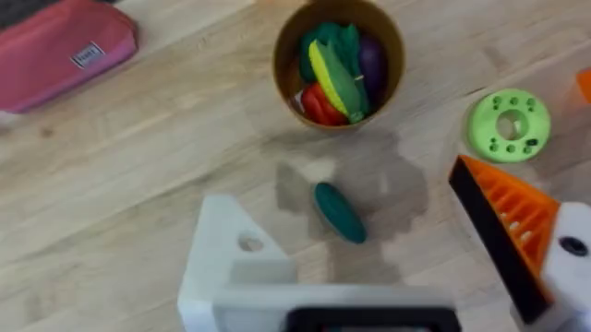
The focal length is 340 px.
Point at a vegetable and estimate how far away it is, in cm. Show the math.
Location: (339, 212)
Edge pixels: (316, 184), (362, 242)
Apparent size = √((362 - 316)² + (242 - 184)²) = 74 px
Real size ≈ 9.0 cm
Depth = focal length × real size / apparent size = 340 × 9.0 / 74 = 41.4 cm
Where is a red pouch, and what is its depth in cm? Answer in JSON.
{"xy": [62, 50], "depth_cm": 40.6}
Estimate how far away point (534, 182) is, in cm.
42.4
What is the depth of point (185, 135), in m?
0.47
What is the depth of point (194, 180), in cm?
46.5
